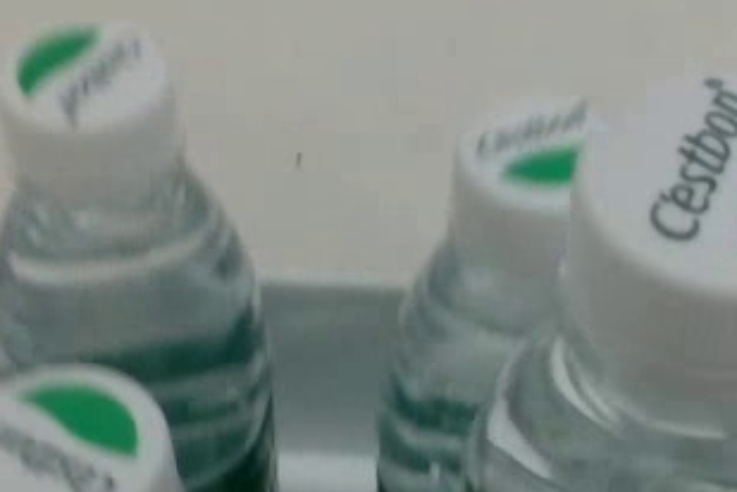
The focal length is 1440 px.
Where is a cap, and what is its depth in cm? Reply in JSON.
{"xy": [87, 91], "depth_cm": 26.4}
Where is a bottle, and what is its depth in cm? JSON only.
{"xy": [478, 299], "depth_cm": 27.8}
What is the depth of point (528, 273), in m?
0.270
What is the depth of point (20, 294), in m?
0.293
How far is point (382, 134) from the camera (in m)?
0.551
